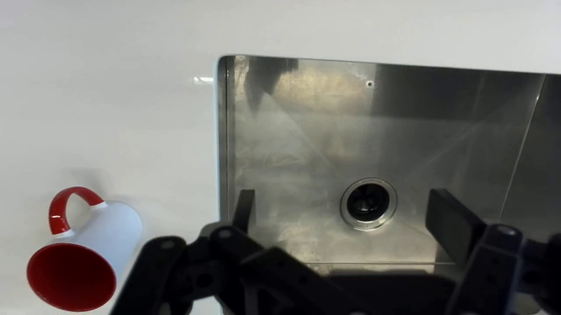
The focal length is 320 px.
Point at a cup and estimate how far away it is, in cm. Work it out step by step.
Location: (109, 236)
Edges: (53, 240), (124, 269)
Apparent size = √((124 − 53)² + (269 − 240)²) = 77 px
Physical size ≈ 7.8 cm
Distance = focal length × physical size ÷ apparent size = 320 × 7.8 ÷ 77 = 32.4 cm
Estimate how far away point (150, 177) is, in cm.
41.7
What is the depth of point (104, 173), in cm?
41.0
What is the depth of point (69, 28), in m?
0.348
